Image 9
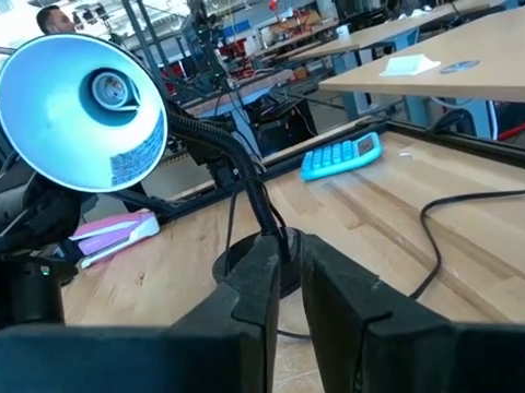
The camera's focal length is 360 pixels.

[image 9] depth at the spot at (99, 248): 691 mm.
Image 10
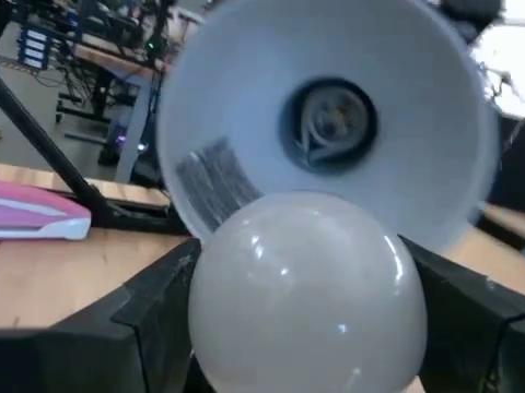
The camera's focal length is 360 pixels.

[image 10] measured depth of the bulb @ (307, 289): 76 mm.
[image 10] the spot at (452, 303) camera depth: 73 mm.
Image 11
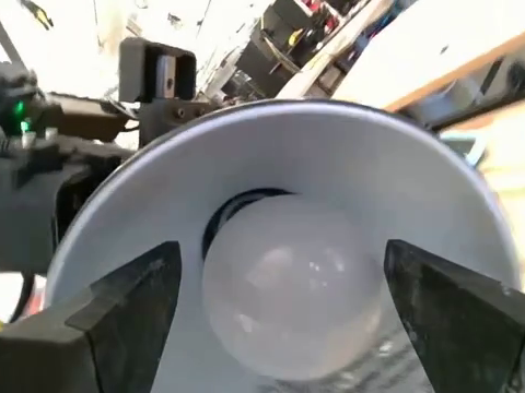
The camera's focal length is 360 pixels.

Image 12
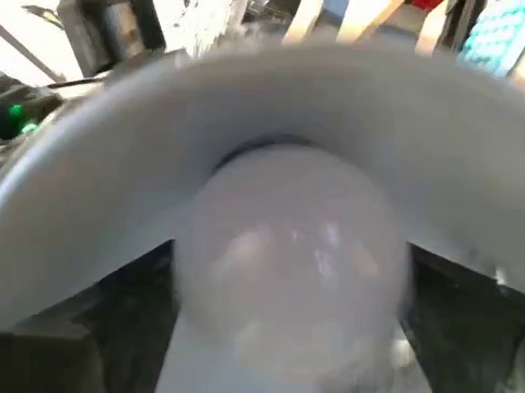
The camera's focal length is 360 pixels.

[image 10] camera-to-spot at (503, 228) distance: 2166 mm.
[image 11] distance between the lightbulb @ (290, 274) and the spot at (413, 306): 47 mm.
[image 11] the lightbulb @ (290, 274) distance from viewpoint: 132 mm.
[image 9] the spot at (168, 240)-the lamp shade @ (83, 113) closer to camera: The lamp shade @ (83, 113).
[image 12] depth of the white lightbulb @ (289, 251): 87 mm.
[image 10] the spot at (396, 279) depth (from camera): 79 mm.
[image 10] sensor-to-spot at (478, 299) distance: 68 mm.
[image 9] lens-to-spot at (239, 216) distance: 643 mm.
